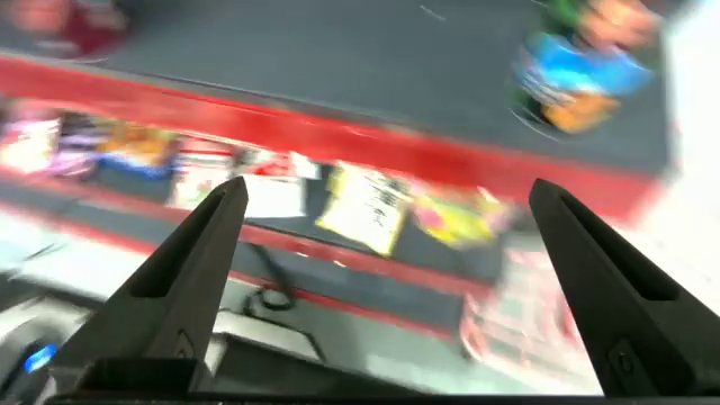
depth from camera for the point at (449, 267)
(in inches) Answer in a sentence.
The point at (449, 267) appears at a camera distance of 25.3 in.
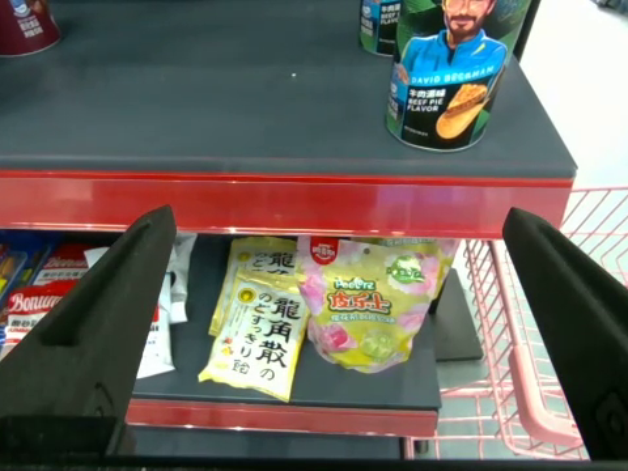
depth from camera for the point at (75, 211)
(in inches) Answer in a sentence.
The point at (75, 211) appears at a camera distance of 11.0 in.
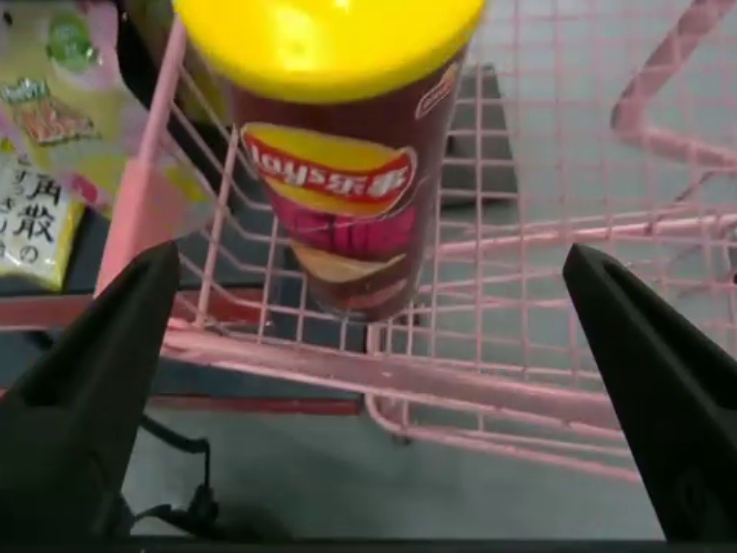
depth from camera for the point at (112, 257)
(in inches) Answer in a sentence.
The point at (112, 257) appears at a camera distance of 7.2 in.
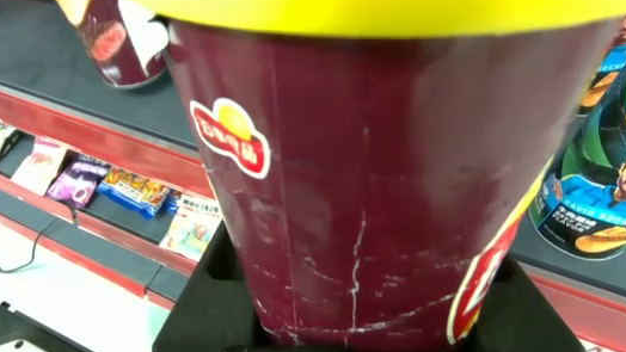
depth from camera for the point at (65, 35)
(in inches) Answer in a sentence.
The point at (65, 35) appears at a camera distance of 18.5 in.
